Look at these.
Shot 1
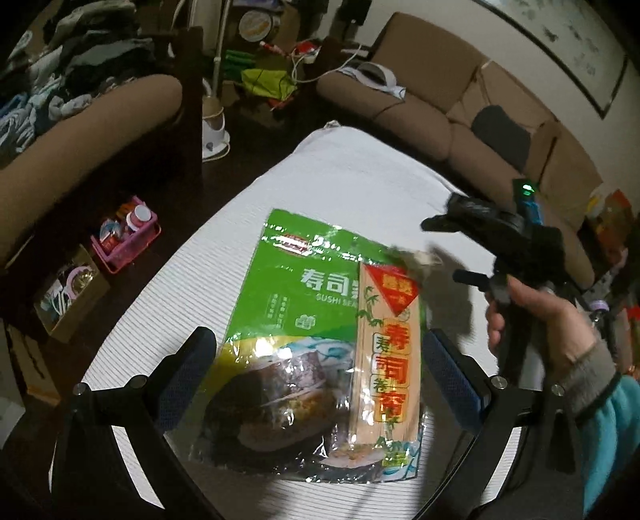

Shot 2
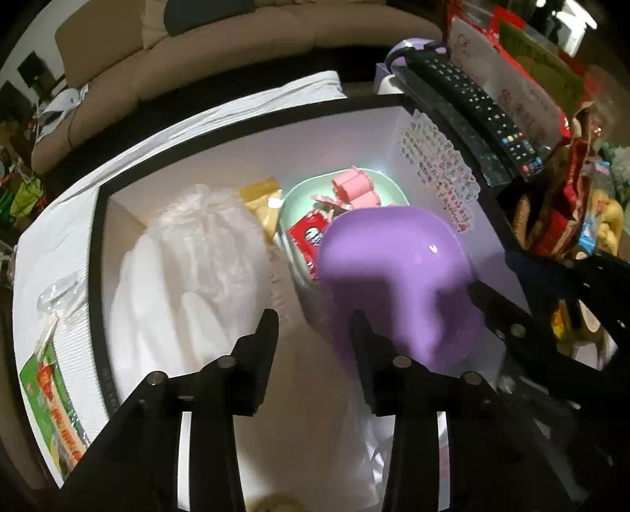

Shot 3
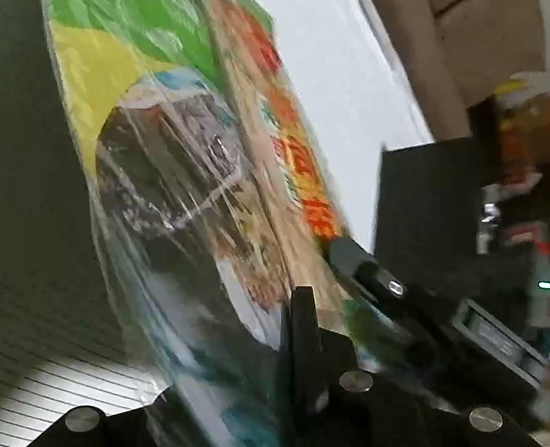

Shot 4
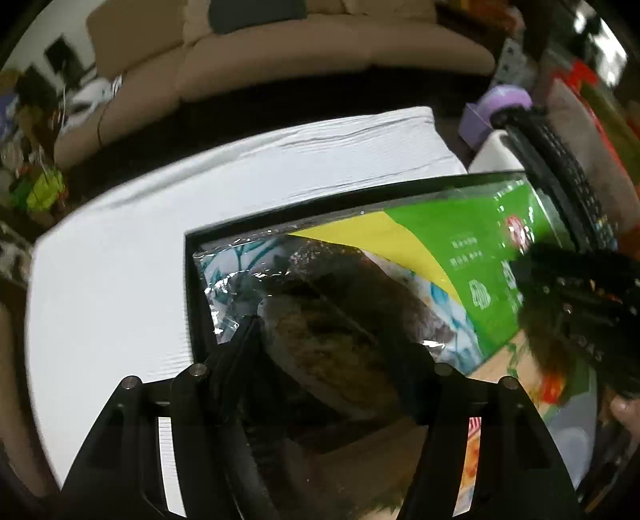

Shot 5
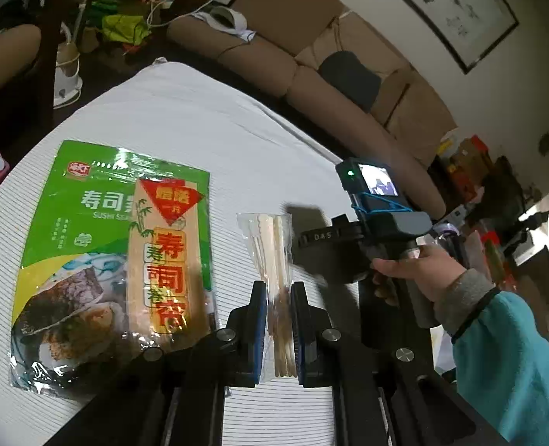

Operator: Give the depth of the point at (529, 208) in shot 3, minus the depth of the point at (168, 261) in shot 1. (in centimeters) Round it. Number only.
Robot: 220
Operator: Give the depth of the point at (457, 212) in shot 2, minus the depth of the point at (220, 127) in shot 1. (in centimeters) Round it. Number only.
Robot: -74
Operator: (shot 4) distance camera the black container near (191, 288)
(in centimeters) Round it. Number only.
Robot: 11
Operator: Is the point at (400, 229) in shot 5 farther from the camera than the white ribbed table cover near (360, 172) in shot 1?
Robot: No
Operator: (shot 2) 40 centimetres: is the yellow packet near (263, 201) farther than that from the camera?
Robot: No
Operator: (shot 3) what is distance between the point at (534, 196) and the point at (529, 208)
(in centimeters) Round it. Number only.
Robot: 9
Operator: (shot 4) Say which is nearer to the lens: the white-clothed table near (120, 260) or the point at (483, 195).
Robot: point at (483, 195)
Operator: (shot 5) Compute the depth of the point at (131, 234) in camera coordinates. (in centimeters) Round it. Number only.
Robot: 21
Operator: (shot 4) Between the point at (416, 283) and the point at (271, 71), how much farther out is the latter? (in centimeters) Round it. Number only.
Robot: 43
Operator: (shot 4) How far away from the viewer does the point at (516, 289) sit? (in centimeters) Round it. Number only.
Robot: 13
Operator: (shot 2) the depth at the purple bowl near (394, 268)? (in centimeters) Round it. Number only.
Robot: 17
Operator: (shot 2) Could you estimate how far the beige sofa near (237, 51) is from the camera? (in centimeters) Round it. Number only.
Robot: 52
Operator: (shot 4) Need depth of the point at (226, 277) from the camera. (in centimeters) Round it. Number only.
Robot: 11
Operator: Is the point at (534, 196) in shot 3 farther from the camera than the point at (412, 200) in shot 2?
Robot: Yes
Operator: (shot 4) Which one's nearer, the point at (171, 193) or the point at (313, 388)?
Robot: point at (313, 388)
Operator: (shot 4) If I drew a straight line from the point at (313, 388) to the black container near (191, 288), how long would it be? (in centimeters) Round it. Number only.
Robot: 7
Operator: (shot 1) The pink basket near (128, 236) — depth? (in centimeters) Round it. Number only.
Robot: 53
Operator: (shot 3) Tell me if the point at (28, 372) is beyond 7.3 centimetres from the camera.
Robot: Yes
